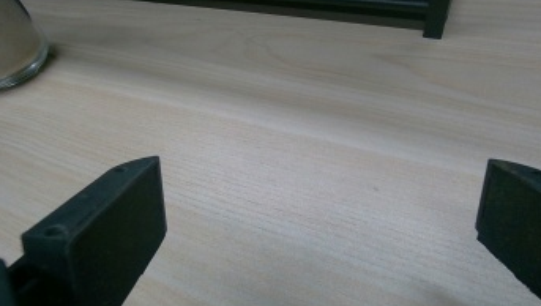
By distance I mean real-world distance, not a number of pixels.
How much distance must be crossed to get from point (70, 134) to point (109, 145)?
0.126 ft

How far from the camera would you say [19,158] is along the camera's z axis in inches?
9.72

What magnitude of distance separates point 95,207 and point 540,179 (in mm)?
97

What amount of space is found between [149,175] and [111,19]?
357mm

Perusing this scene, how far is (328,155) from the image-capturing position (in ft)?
0.671

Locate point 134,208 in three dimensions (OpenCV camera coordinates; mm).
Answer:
(-30, 12, 78)

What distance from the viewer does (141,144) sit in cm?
23.7

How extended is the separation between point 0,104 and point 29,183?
113mm

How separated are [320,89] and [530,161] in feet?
0.444

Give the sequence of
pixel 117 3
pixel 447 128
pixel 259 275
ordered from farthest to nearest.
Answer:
1. pixel 117 3
2. pixel 447 128
3. pixel 259 275

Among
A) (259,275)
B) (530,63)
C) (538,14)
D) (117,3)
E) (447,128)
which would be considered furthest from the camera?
(117,3)

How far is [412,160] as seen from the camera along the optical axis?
7.57 inches

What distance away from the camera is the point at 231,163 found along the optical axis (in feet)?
0.698

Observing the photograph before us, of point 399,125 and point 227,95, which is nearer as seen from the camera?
point 399,125

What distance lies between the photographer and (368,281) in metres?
0.153

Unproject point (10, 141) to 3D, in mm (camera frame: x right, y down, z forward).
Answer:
(-191, -9, 262)

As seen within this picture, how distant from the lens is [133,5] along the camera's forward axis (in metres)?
0.393

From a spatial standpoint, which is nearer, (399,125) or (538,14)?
(399,125)

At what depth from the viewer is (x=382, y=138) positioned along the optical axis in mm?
206

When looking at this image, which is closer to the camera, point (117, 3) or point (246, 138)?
point (246, 138)

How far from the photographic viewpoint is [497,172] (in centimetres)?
8.6

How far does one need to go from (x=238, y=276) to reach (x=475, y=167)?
0.453 feet

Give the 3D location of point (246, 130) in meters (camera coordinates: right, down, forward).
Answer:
(-0.015, -0.015, 0.230)
